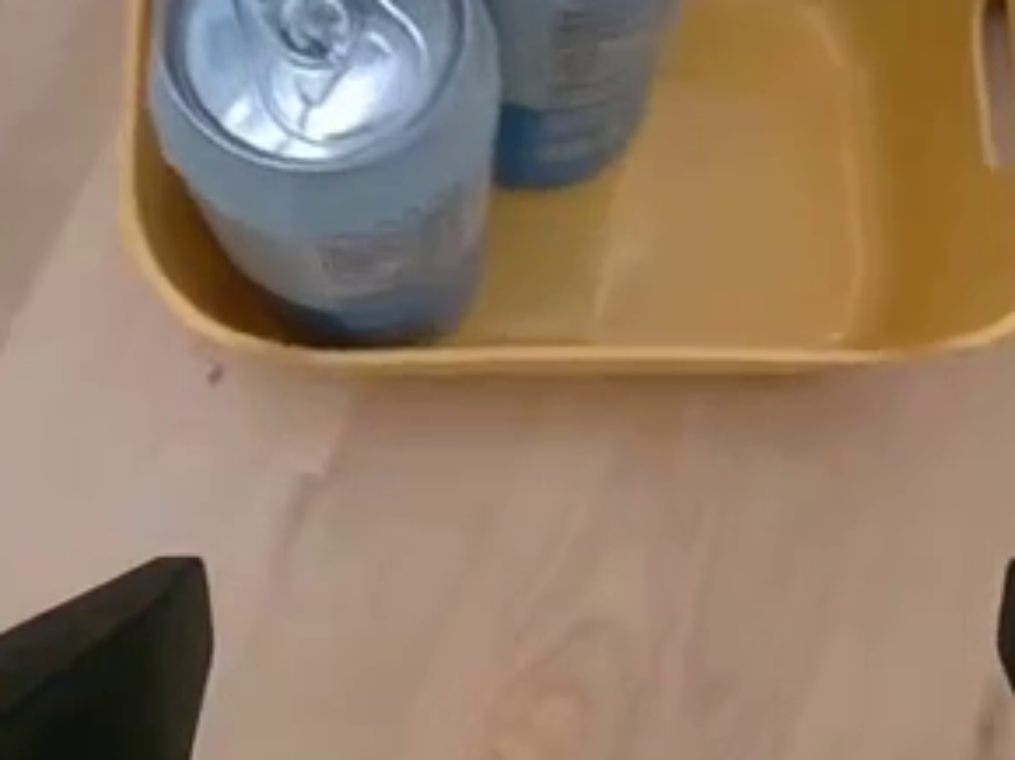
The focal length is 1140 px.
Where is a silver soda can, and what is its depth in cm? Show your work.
Location: (323, 50)
Endpoints: (152, 113), (495, 113)
Apparent size = 495 - 152 = 343 px
True size ≈ 6.0 cm
Depth = focal length * true size / apparent size = 1140 * 6.0 / 343 = 19.9 cm
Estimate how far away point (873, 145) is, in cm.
32.7
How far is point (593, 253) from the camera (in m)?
0.321
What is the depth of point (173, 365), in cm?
30.9
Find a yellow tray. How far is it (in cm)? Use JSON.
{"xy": [831, 215], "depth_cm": 32.7}
